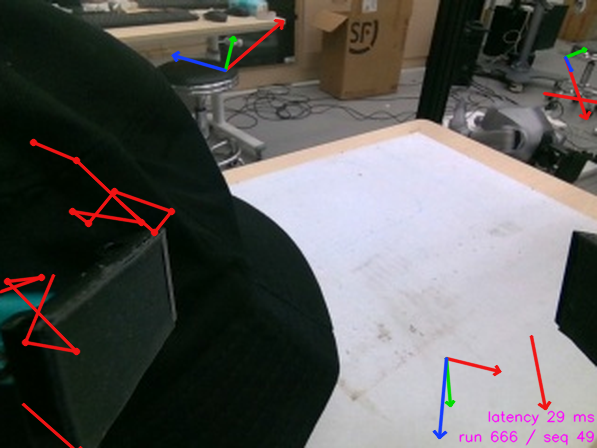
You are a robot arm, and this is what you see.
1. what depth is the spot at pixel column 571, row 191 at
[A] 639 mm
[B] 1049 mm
A
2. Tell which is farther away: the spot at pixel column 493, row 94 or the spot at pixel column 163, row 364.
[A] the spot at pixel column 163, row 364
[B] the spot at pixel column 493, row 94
B
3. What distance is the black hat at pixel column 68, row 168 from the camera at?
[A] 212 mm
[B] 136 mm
B
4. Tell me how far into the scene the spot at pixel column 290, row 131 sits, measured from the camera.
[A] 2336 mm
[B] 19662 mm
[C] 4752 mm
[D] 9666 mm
A
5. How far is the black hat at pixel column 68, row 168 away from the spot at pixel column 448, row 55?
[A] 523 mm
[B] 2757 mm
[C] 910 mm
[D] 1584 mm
D
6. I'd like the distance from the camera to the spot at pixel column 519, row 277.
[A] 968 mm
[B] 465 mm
B
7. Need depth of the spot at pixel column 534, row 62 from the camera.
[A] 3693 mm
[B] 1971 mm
A
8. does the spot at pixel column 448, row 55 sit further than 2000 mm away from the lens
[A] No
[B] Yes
A
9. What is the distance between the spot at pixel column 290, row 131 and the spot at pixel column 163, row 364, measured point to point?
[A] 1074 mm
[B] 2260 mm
B
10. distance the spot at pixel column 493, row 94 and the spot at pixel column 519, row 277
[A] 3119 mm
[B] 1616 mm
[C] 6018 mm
A
